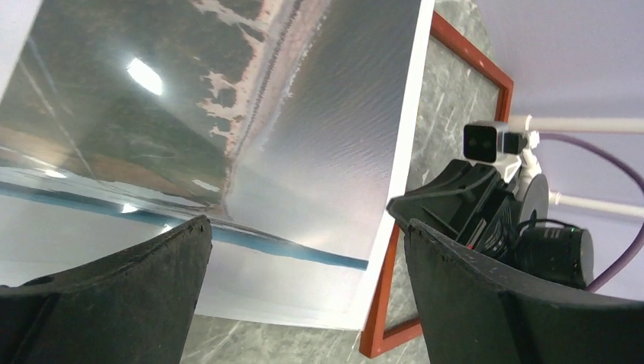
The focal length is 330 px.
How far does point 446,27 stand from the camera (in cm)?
43.3

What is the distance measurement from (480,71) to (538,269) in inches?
13.65

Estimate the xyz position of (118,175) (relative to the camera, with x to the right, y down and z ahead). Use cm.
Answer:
(-12.8, -0.4, 20.5)

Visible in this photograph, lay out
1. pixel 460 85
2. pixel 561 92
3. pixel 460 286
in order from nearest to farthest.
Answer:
pixel 460 286 → pixel 460 85 → pixel 561 92

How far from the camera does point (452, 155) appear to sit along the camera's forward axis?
0.519 metres

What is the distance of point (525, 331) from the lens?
61mm

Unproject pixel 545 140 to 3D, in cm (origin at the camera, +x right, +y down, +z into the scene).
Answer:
(48.0, -8.8, 70.3)

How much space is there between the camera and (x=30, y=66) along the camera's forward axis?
174mm

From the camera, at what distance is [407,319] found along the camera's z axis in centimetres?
48.8

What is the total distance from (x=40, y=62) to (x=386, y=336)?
1.428 ft

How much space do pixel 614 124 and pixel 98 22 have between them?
2.203 feet

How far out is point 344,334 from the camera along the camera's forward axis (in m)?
0.391

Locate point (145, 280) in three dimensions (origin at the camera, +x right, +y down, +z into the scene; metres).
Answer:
(-0.050, 0.028, 0.093)

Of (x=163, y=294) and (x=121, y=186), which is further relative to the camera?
(x=121, y=186)

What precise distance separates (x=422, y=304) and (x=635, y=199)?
912 millimetres

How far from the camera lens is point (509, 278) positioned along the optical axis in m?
0.080

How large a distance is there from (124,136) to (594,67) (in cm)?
66.0

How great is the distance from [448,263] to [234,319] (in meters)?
0.236

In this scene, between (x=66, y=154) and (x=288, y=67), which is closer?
(x=66, y=154)

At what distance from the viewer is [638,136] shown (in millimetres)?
587

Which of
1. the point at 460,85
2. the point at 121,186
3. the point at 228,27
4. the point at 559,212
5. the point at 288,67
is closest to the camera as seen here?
the point at 121,186

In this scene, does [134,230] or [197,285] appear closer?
[197,285]

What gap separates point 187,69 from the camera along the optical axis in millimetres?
223
